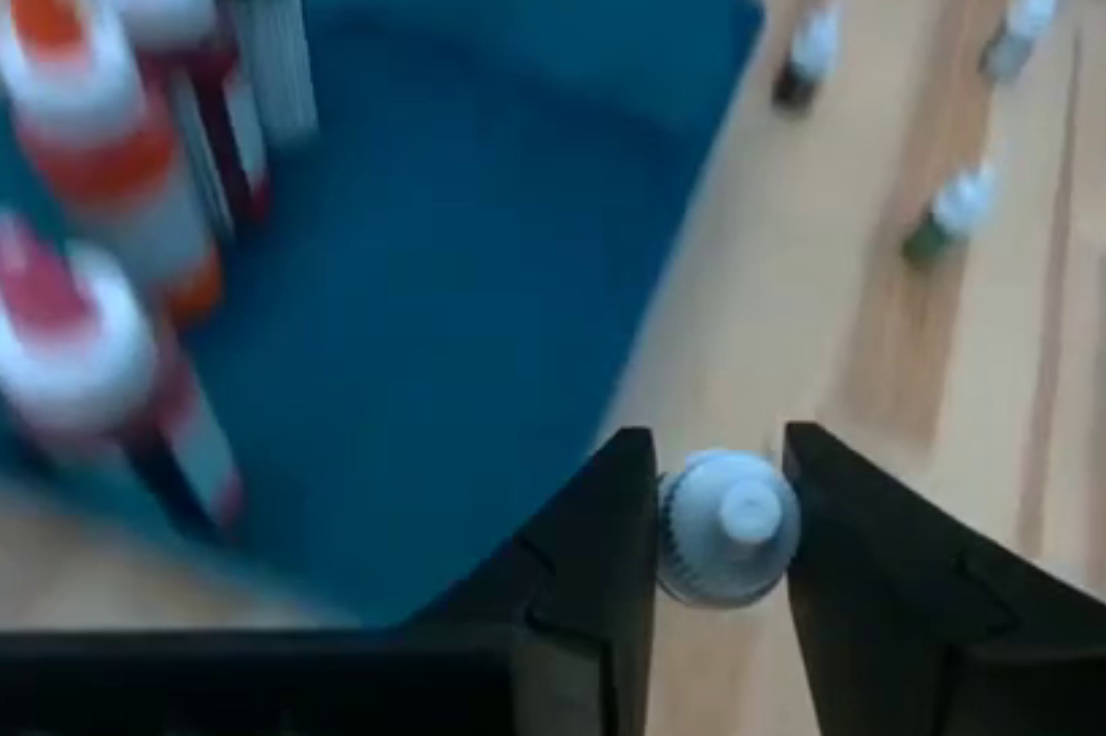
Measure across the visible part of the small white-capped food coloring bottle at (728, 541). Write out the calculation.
Actual size ≈ 1.8 cm
Edge pixels: (728, 451), (728, 607)
Size in the image = 607 − 451 = 156 px
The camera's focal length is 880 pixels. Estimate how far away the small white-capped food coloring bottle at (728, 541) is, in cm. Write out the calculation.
Depth = focal length × actual size ÷ size in the image = 880 × 1.8 ÷ 156 = 10.2 cm
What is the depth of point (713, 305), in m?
0.326
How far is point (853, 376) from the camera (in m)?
0.323
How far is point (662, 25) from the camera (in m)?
0.344
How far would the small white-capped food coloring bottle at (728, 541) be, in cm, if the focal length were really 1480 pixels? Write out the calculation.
Depth = focal length × actual size ÷ size in the image = 1480 × 1.8 ÷ 156 = 17.1 cm
